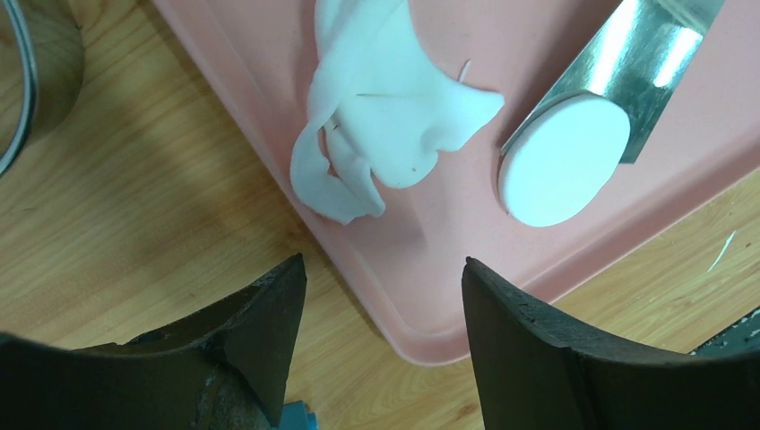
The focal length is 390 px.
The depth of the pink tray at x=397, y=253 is 16 cm.
